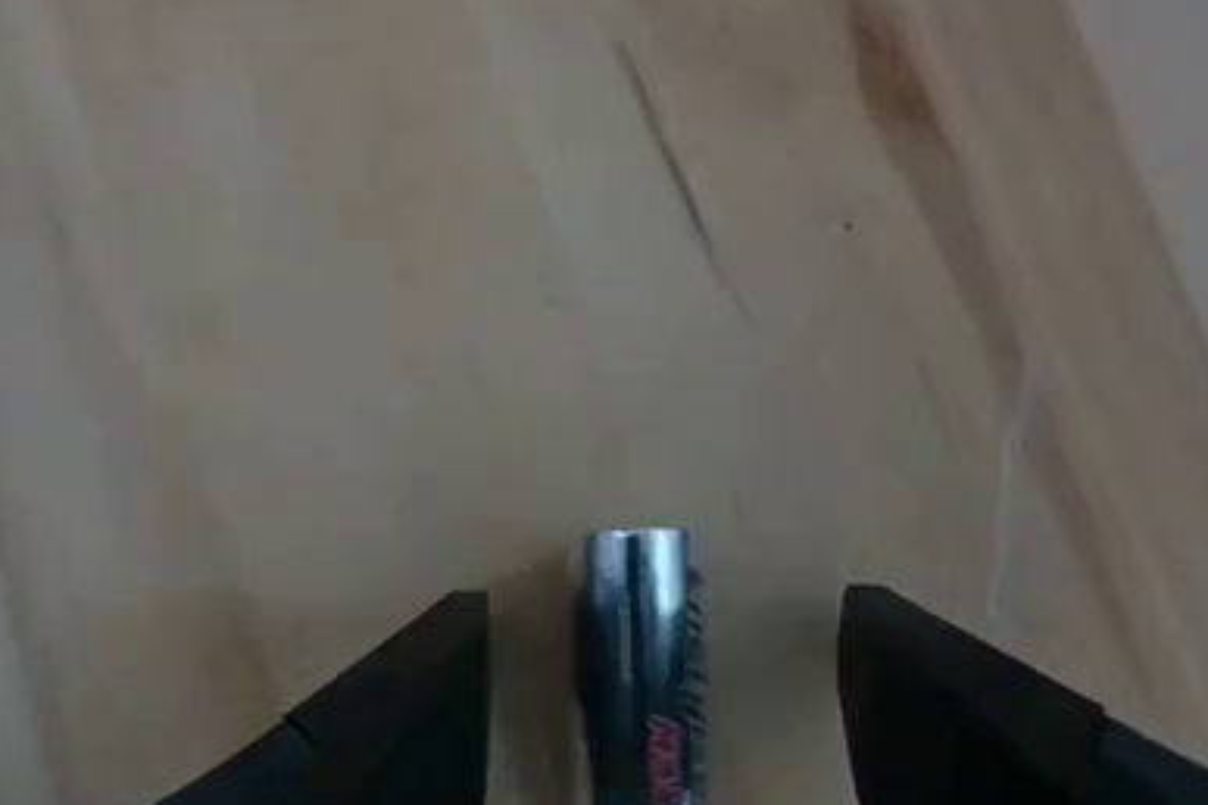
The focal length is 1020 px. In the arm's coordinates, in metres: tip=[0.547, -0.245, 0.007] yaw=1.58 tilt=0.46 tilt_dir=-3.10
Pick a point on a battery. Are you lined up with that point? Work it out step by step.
Battery: pixel (638, 622)
Spot straight below the gripper: (641, 632)
Error right in the image ≈ 0.000 m
Error up in the image ≈ 0.001 m
Image right, in the arm's axes = (cos(yaw), sin(yaw)) = (cos(1.58), sin(1.58)) = (-0.009, 1.000)
Image up, in the arm's axes = (-sin(yaw), cos(yaw)) = (-1.000, -0.009)
Move = error right · image right + error up · image up = 0.000 · (-0.009, 1.000) + 0.001 · (-1.000, -0.009) = (-0.001, 0.000) m
Target = tip + move = (0.547, -0.245) + (-0.001, 0.000) = (0.546, -0.245) m
Length of the move = √((-0.001)² + 0.000²) = 0.001 m
Lined up (within 0.02 m)? 0.001 < 0.02, so yes
